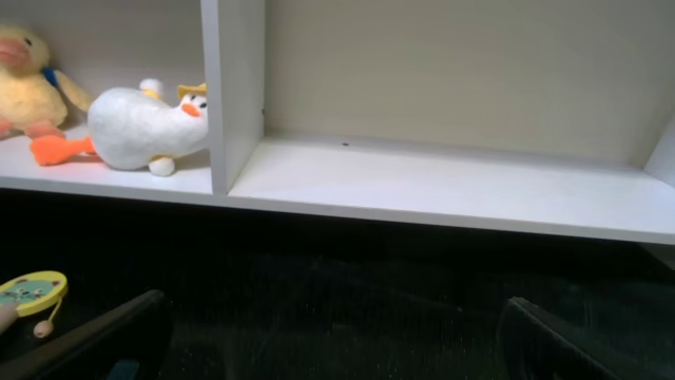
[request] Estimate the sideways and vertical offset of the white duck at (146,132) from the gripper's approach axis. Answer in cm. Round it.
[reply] 17 cm to the left and 2 cm down
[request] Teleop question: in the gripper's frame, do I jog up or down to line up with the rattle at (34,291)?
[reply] down
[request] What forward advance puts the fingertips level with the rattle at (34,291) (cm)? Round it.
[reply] approximately 13 cm
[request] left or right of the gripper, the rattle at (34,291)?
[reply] left
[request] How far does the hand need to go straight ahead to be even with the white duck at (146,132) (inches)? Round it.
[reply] approximately 8 in
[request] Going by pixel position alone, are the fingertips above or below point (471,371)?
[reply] above
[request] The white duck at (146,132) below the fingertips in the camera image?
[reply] no
